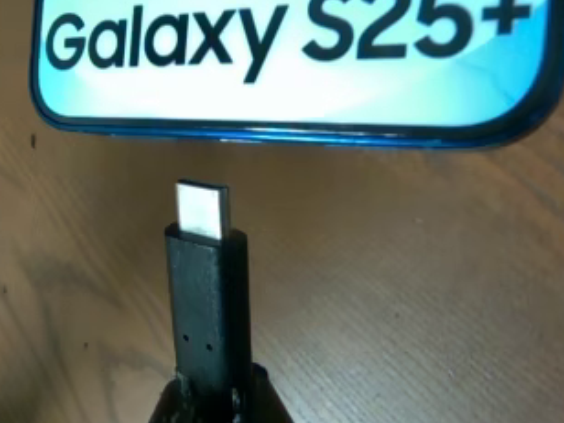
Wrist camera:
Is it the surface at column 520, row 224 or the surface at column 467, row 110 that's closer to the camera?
It looks like the surface at column 467, row 110 is nearer.
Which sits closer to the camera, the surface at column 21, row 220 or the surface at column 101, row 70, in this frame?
The surface at column 101, row 70 is closer.
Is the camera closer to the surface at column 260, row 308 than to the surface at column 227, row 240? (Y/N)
N
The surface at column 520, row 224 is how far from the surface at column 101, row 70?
Around 0.254 m.
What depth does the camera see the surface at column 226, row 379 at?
Around 0.086 m.
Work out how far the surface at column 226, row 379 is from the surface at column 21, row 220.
Best guess: 0.408 m.
